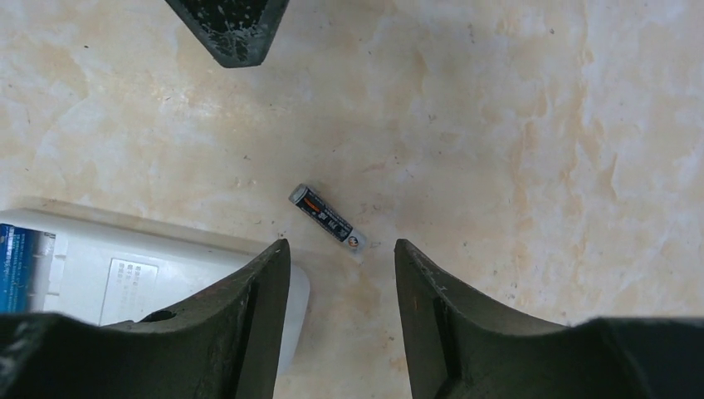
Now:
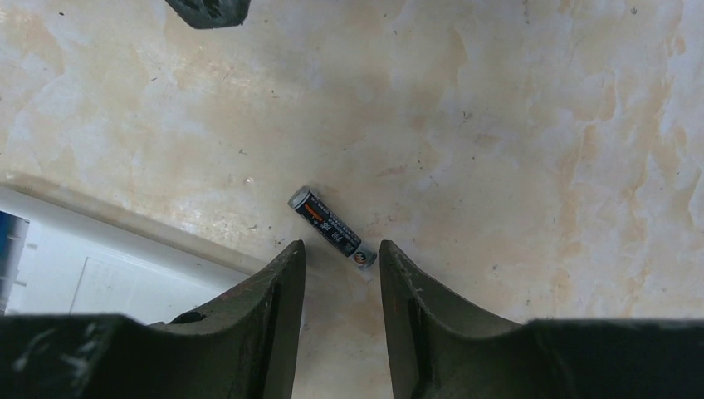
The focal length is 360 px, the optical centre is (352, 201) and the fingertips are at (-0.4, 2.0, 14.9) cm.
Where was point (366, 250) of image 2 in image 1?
[358, 235]
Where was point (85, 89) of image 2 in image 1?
[107, 109]
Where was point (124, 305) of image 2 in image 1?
[148, 298]
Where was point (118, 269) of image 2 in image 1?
[141, 266]
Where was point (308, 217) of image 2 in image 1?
[307, 209]
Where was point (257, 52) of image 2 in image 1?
[256, 73]
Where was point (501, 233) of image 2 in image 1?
[467, 214]
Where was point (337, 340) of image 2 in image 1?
[336, 319]
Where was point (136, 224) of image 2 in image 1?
[153, 227]
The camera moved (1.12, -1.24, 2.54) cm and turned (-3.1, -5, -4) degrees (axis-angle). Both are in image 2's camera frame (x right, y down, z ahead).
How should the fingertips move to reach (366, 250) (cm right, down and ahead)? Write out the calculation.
Match in image 1: (358, 235)
Lens distortion: small
With the camera's turn undone = (358, 235) rotated by (3.1, 5, 4) degrees = (388, 217)
Parallax in y = 217 - 250 = -33 px
Pixels from centre = 217 - 201 = 16 px
Depth = (focal length × move down - pixels from centre × move ahead) / parallax = (360 × (-1.24) - 16 × 2.54) / (-33) = (-446.4 - 40.64) / (-33) = -487.04 / (-33) = 14.8 cm
Right of the camera = (x - centre x) × depth / focal length = (366 - 352) × 14.8 / 360 = 0.6 cm
Down from the camera = (y - centre y) × depth / focal length = (250 - 201) × 14.8 / 360 = 2.0 cm
From the fingertips = (right, down, depth) - fingertips = (0.6, 2.0, 14.8) - (-0.4, 2.0, 14.9) = (1.0, 0.0, -0.1) cm
Is that point where the fingertips would close? yes
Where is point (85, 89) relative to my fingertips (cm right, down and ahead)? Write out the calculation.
Match in image 1: (107, 109)
Lens distortion: small
With the camera's turn undone = (107, 109) rotated by (3.1, 5, 4) degrees = (154, 78)
Parallax in x = 154 - 85 = 69 px
Pixels from centre = 154 - 352 = -198 px
Depth = (focal length × move right - pixels from centre × move ahead) / parallax = (360 × 1.12 - (-198) × 2.54) / 69 = (403.2 - (-502.92)) / 69 = 906.12 / 69 = 13.1 cm
Right of the camera ≈ -9.8 cm
Down from the camera ≈ -4.2 cm
From the fingertips = (right, down, depth) - fingertips = (-9.8, -4.2, 13.1) - (-0.4, 2.0, 14.9) = (-9.4, -6.2, -1.8) cm
Is that point where the fingertips would close? no
